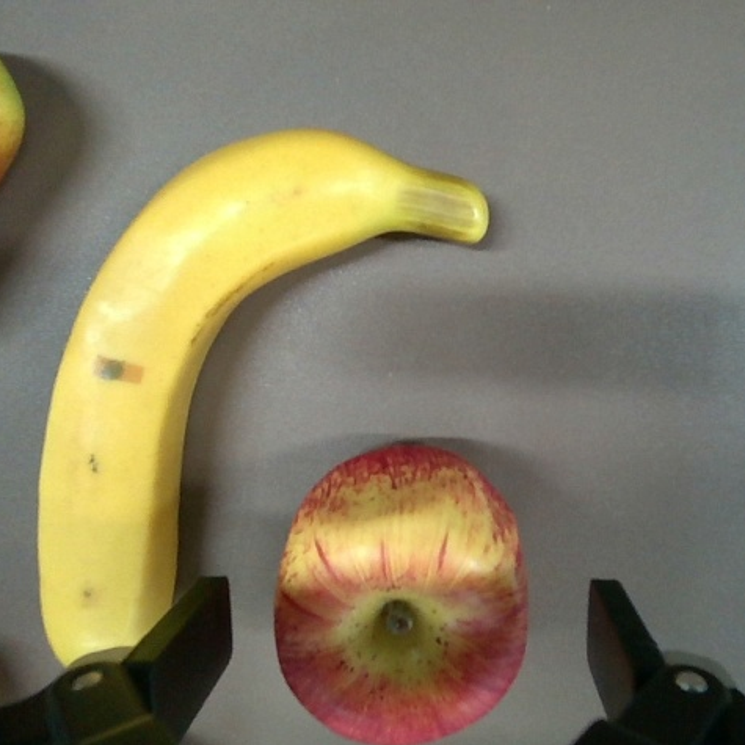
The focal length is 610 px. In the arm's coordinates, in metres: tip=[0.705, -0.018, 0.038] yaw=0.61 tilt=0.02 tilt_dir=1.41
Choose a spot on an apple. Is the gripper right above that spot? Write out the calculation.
Apple: at (400, 620)
Where the gripper would land: (409, 612)
Offset right in the picture: about -0.001 m
Offset up in the picture: about 0.006 m
Picture right, in the arm's axes = (cos(yaw), sin(yaw)) = (cos(0.61), sin(0.61)) = (0.820, 0.573)
Picture up, in the arm's axes = (-sin(yaw), cos(yaw)) = (-0.573, 0.820)
Move = offset right * picture right + offset up * picture up = -0.001 * (0.820, 0.573) + 0.006 * (-0.573, 0.820) = (-0.004, 0.004) m
Target = tip + move = (0.705, -0.018) + (-0.004, 0.004) = (0.701, -0.014) m
Distance to move = sqrt((-0.004)^2 + 0.004^2) = 0.006 m
Lined up (within 0.02 m)? 0.006 < 0.02, so yes
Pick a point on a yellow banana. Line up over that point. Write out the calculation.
Yellow banana: at (176, 363)
Where the gripper would land: (409, 612)
Offset right in the picture: about -0.063 m
Offset up in the picture: about 0.069 m
Picture right, in the arm's axes = (cos(yaw), sin(yaw)) = (cos(0.61), sin(0.61)) = (0.820, 0.573)
Picture up, in the arm's axes = (-sin(yaw), cos(yaw)) = (-0.573, 0.820)
Move = offset right * picture right + offset up * picture up = -0.063 * (0.820, 0.573) + 0.069 * (-0.573, 0.820) = (-0.091, 0.020) m
Target = tip + move = (0.705, -0.018) + (-0.091, 0.020) = (0.614, 0.002) m
Distance to move = sqrt((-0.091)^2 + 0.020^2) = 0.093 m
Lined up before the move (within 0.02 m)? 0.093 >= 0.02, so no
